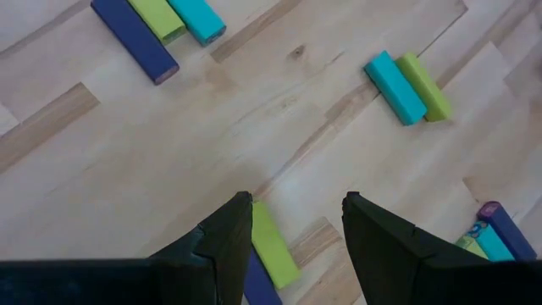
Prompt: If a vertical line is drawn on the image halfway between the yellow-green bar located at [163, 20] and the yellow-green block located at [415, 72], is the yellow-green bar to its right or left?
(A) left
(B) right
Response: A

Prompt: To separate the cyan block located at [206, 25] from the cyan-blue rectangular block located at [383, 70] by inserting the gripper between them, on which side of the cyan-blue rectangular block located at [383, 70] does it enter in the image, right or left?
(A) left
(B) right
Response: A

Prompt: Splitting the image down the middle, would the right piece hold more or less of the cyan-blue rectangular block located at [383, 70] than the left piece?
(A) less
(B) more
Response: B

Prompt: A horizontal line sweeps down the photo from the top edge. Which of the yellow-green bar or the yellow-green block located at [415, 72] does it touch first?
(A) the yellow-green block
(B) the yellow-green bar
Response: B

